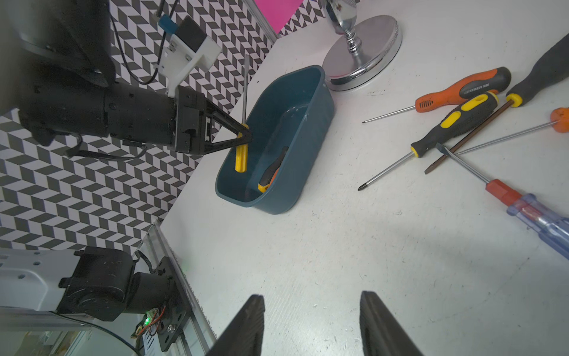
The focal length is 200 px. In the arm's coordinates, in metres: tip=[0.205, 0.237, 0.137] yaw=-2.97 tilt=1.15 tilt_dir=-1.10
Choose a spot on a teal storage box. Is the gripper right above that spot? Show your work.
Teal storage box: at (291, 115)
Spot straight below the gripper: (374, 314)
Offset right in the image ~ -0.098 m
Offset up in the image ~ 0.325 m
Image right, in the arm's axes = (cos(yaw), sin(yaw)) = (cos(-2.97), sin(-2.97)) = (-0.985, -0.171)
Image up, in the arm's axes = (-sin(yaw), cos(yaw)) = (0.171, -0.985)
Move = offset right * image right + offset up * image up = -0.098 * (-0.985, -0.171) + 0.325 * (0.171, -0.985) = (0.152, -0.303) m
New position = tip + move = (0.205, 0.237) + (0.152, -0.303) = (0.357, -0.066) m
Distance to move = sqrt(0.152**2 + (-0.303)**2) = 0.339 m
Lined up (within 0.02 m)? 0.339 >= 0.02, so no
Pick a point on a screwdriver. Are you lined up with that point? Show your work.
Screwdriver: at (490, 80)
Spot straight below the gripper: (374, 314)
Offset right in the image ~ 0.156 m
Offset up in the image ~ 0.177 m
Image right, in the arm's axes = (cos(yaw), sin(yaw)) = (cos(-2.97), sin(-2.97)) = (-0.985, -0.171)
Image up, in the arm's axes = (-sin(yaw), cos(yaw)) = (0.171, -0.985)
Move = offset right * image right + offset up * image up = 0.156 * (-0.985, -0.171) + 0.177 * (0.171, -0.985) = (-0.123, -0.201) m
New position = tip + move = (0.205, 0.237) + (-0.123, -0.201) = (0.082, 0.036) m
Distance to move = sqrt((-0.123)**2 + (-0.201)**2) = 0.236 m
Lined up (within 0.02 m)? 0.236 >= 0.02, so no
